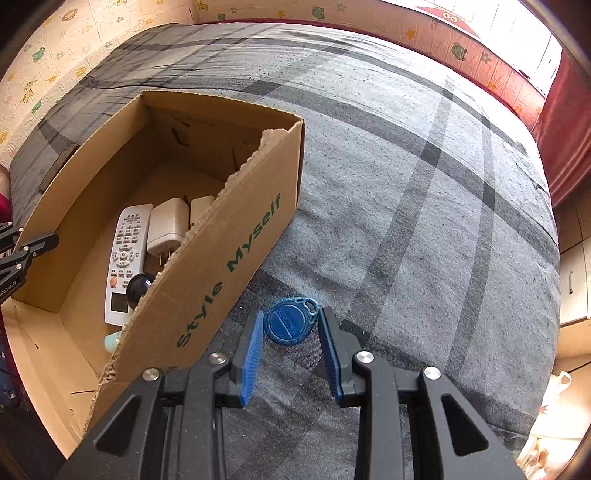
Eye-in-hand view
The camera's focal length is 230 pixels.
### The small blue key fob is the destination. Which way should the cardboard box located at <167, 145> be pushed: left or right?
Right.

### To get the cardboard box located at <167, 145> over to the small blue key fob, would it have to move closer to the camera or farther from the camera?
Closer.

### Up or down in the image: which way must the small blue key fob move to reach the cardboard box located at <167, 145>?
Up.

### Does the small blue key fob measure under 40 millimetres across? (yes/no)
Yes.

